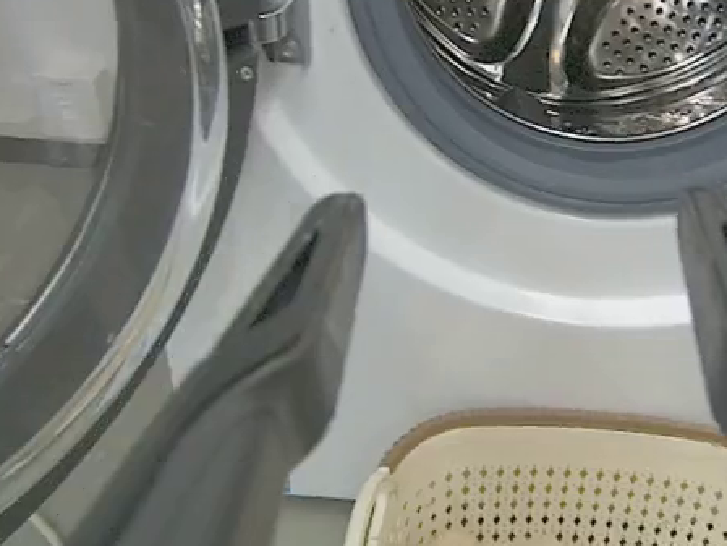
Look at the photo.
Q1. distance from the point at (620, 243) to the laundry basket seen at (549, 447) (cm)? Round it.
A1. 17 centimeters

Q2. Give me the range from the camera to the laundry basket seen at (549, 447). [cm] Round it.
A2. 59 centimeters

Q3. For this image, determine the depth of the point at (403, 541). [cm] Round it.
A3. 58 centimeters

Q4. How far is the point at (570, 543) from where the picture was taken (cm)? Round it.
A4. 63 centimeters

